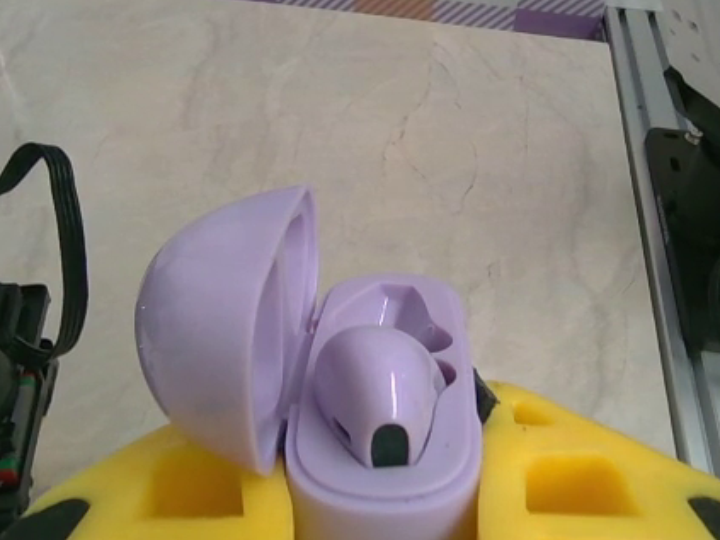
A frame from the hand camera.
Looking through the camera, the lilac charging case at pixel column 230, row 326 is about 63 mm away.
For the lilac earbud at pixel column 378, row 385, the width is 13 mm.
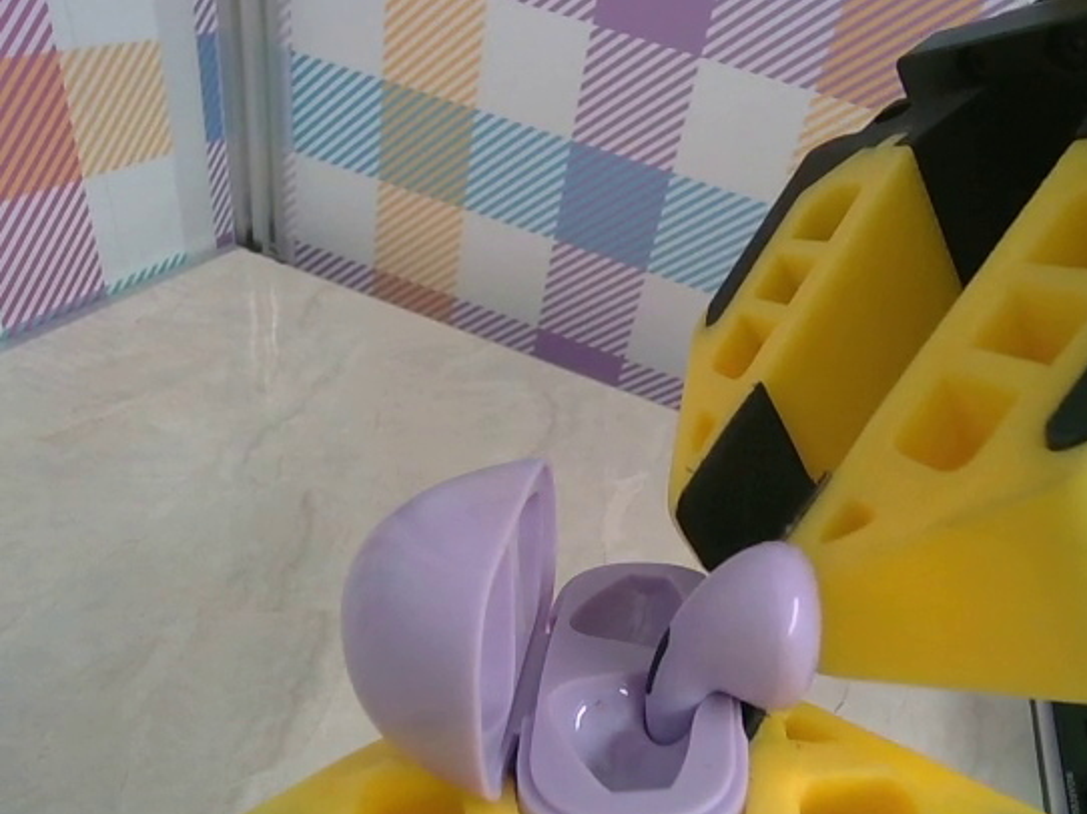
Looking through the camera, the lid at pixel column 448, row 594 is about 64 mm away.
